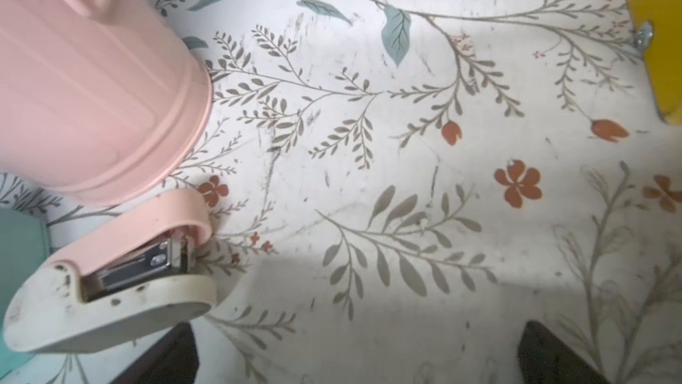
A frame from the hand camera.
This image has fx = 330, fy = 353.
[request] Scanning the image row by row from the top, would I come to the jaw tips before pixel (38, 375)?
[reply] yes
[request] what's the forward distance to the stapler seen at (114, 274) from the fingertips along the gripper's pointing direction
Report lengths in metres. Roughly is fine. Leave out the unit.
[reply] 0.02
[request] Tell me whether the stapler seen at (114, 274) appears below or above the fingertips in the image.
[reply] above
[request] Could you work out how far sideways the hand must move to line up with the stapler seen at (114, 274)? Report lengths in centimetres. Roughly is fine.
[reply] left: 9
